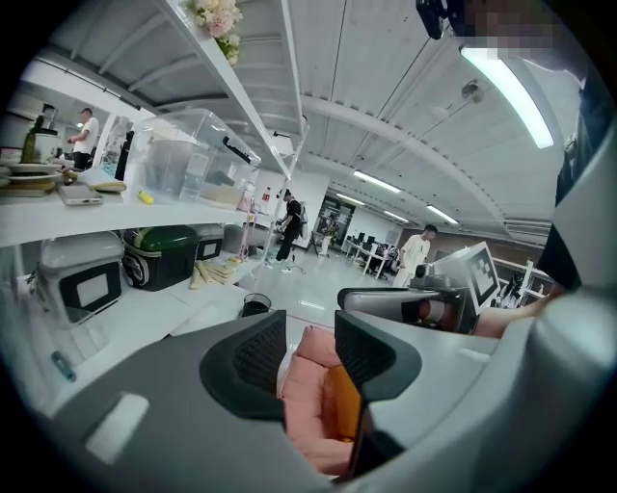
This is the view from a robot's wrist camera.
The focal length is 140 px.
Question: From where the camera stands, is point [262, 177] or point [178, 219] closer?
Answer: Point [178, 219]

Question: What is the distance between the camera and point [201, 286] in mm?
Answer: 602 mm

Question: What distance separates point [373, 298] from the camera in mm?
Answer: 134 mm

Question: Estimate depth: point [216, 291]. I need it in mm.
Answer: 640 mm

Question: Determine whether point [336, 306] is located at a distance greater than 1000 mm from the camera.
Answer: Yes

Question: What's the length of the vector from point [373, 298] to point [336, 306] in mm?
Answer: 2198 mm

